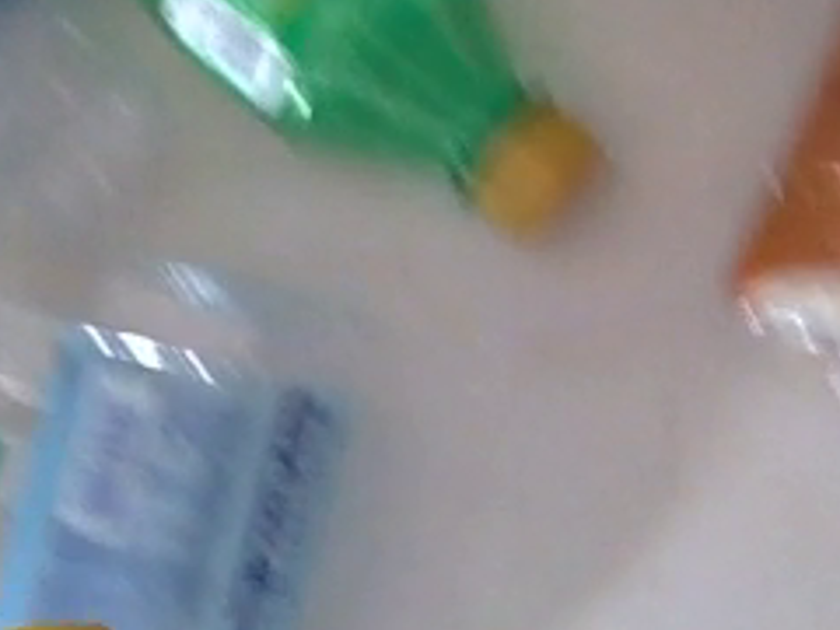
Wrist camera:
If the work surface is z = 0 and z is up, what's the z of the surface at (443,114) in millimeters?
34 mm.

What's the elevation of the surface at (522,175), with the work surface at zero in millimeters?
32 mm.

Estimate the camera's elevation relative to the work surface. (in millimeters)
312 mm.

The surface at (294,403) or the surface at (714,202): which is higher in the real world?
The surface at (294,403).

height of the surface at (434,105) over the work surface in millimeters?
36 mm.

